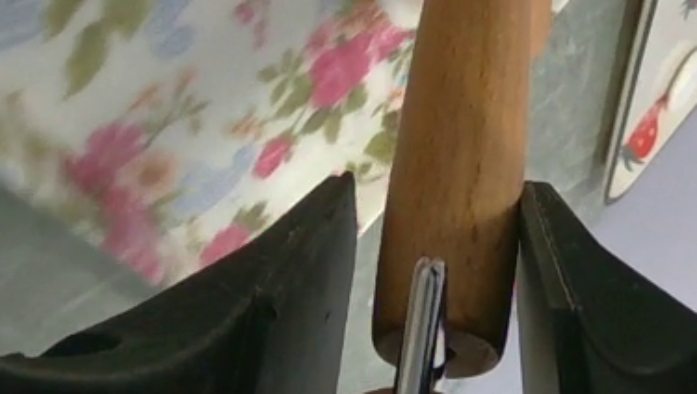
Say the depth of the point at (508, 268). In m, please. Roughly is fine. 0.13 m
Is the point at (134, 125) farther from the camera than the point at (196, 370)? yes
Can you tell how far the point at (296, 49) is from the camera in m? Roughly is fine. 0.21 m
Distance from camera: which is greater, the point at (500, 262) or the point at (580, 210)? the point at (580, 210)
